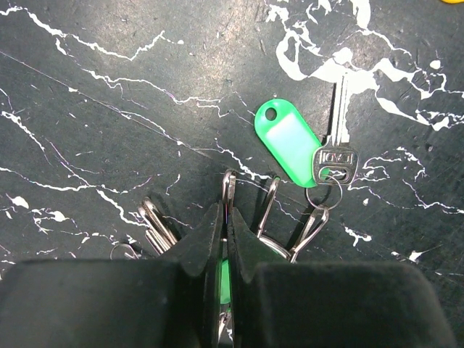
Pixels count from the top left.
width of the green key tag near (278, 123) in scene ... 22 millimetres.
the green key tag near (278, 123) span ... 40 millimetres.
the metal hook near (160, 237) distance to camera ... 154 millimetres.
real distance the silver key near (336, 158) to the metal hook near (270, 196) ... 38 millimetres.
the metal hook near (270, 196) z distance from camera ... 148 millimetres.
